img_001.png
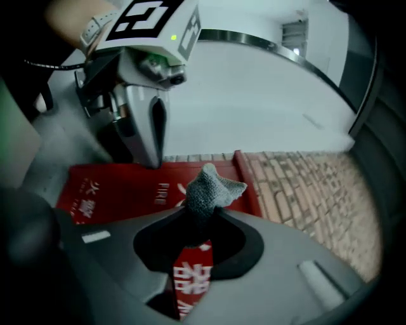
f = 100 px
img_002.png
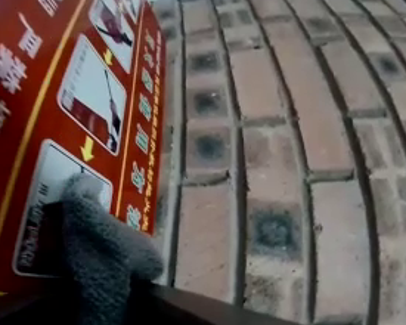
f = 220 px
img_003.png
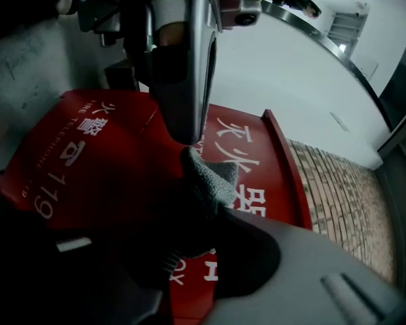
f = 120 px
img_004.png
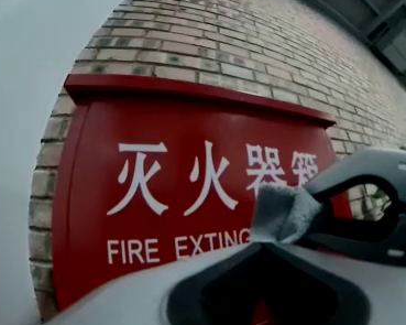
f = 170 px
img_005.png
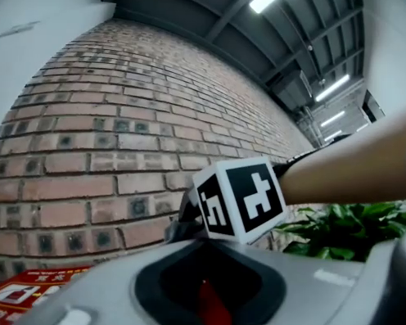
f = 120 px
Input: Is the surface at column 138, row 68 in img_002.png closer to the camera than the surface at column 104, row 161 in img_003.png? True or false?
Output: false
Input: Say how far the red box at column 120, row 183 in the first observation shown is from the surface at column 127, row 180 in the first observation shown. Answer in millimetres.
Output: 20 millimetres
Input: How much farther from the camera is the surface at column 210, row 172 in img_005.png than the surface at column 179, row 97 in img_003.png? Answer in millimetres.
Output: 42 millimetres
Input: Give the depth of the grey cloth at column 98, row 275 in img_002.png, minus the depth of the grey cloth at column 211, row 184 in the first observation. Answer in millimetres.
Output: -27 millimetres
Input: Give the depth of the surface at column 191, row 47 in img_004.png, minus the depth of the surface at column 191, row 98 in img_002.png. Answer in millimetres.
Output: 209 millimetres
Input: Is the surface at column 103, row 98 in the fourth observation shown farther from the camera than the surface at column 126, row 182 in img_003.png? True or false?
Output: true
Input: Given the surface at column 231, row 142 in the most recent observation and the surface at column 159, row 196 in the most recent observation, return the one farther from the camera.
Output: the surface at column 231, row 142 in the most recent observation
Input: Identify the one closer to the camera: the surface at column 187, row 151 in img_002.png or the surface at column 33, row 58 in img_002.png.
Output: the surface at column 33, row 58 in img_002.png
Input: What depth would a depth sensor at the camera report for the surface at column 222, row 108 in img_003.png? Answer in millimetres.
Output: 221 millimetres
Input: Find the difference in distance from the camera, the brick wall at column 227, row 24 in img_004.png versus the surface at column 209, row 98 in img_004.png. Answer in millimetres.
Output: 409 millimetres
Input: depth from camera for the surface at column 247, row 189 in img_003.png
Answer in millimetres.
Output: 136 millimetres
